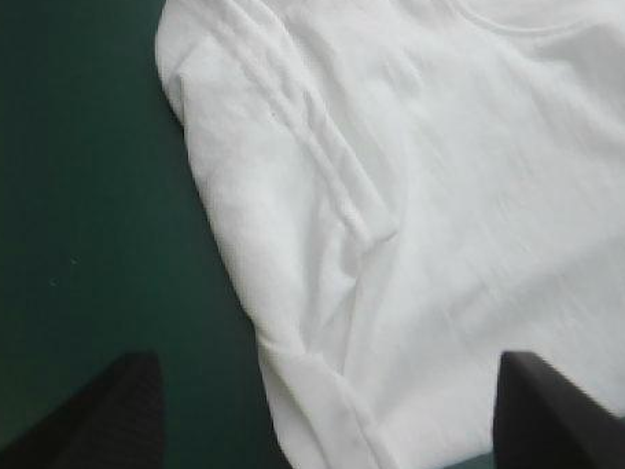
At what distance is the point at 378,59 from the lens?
357mm

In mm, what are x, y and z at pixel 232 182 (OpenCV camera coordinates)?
(-39, -26, 335)

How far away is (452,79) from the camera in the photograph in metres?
0.36

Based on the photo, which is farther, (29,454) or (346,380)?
(346,380)

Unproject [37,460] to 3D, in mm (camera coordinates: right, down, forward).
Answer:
(-33, 27, 83)

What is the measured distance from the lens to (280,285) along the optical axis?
308 millimetres

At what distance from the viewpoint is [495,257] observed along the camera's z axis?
33.5 centimetres

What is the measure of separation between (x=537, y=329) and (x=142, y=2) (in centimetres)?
26.3

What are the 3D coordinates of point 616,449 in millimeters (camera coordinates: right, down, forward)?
(37, 26, 84)

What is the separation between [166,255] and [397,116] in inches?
5.37

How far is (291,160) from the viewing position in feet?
1.12

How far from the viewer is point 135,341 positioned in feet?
1.06

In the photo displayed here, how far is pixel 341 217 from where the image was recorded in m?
0.33

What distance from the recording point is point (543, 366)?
11.0 centimetres

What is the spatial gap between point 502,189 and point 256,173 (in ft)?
0.41

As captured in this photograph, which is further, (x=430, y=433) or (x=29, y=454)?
(x=430, y=433)

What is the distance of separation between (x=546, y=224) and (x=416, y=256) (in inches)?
2.69

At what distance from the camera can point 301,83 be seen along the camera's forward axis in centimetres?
35.2

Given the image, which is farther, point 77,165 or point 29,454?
point 77,165

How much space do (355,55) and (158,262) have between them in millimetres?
147

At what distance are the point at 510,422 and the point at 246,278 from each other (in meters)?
0.21
